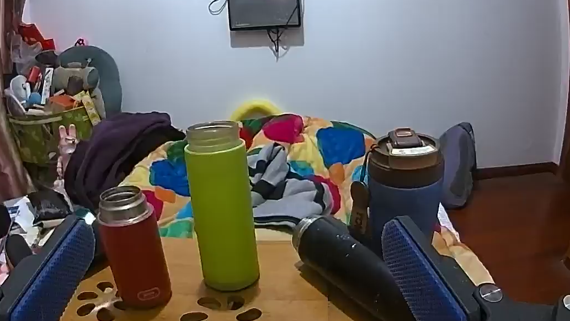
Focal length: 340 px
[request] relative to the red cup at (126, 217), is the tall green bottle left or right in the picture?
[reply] Right.
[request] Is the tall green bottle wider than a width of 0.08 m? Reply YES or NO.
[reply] NO.
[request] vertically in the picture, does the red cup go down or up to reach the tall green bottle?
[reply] Up.
